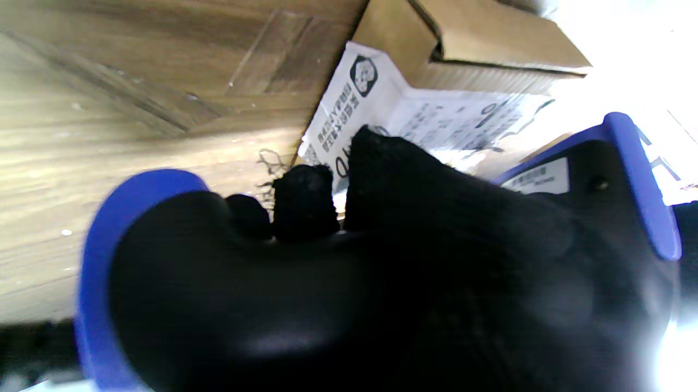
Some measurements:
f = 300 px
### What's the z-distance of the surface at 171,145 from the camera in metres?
0.105 m

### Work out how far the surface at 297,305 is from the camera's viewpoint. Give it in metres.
0.064 m

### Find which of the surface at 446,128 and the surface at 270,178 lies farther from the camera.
The surface at 270,178

